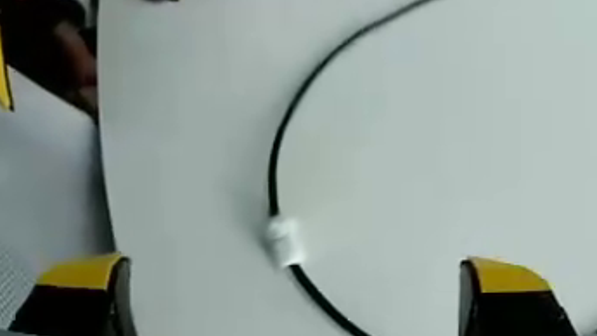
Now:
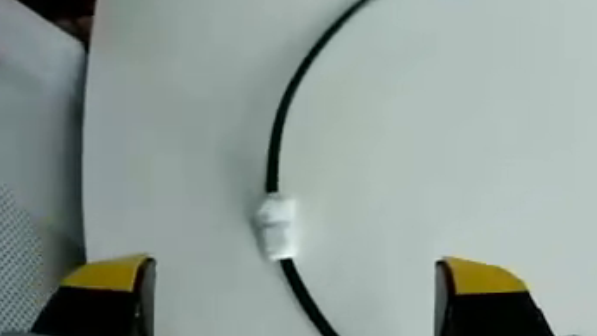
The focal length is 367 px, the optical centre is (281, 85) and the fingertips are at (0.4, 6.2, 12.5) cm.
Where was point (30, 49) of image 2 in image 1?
[41, 121]
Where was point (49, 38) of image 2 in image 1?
[56, 110]
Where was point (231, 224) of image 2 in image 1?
[241, 243]
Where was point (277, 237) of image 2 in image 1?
[285, 248]
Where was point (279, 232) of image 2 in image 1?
[286, 245]
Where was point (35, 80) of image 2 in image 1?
[51, 151]
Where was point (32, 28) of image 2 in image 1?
[40, 101]
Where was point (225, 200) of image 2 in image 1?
[234, 225]
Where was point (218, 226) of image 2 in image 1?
[230, 246]
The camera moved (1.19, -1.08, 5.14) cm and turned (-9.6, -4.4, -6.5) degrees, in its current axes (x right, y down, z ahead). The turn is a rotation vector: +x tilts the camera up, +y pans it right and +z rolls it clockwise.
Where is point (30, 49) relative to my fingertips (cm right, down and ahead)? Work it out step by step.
Same point in image 1: (41, 121)
Lens distortion: too large to triangulate
Depth by eye ≈ 24.1 cm
Right of the camera ≈ -20.0 cm
Down from the camera ≈ -2.9 cm
From the fingertips = (right, down, depth) - fingertips = (-20.0, -2.9, 24.1) - (0.4, 6.2, 12.5) = (-20.4, -9.1, 11.6) cm
Would closing now pinch that exact spot? no
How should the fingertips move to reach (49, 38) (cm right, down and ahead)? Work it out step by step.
Same point in image 1: (56, 110)
Lens distortion: too large to triangulate
Depth by eye ≈ 25.9 cm
Right of the camera ≈ -19.3 cm
Down from the camera ≈ -3.9 cm
From the fingertips = (right, down, depth) - fingertips = (-19.3, -3.9, 25.9) - (0.4, 6.2, 12.5) = (-19.7, -10.1, 13.4) cm
Would closing now pinch that exact spot? no
